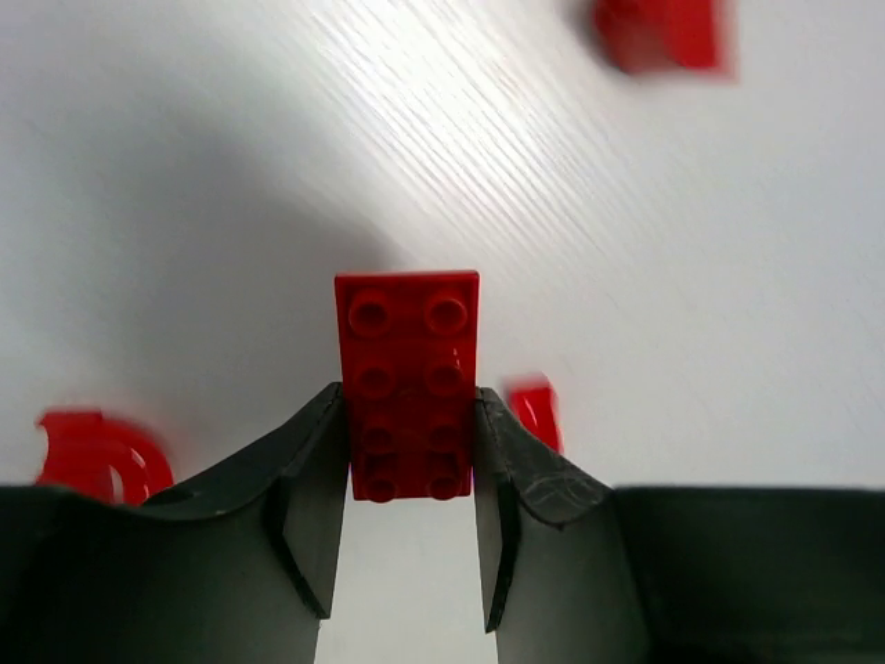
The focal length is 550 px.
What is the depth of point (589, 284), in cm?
20.6
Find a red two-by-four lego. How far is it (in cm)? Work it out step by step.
Location: (408, 381)
Edge pixels: (343, 389), (474, 386)
Apparent size = √((474 - 343)² + (389 - 386)²) = 131 px
True size ≈ 3.1 cm
Depth = focal length · true size / apparent size = 550 · 3.1 / 131 = 13.0 cm
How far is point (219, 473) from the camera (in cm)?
8.6
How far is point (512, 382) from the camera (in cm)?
21.5
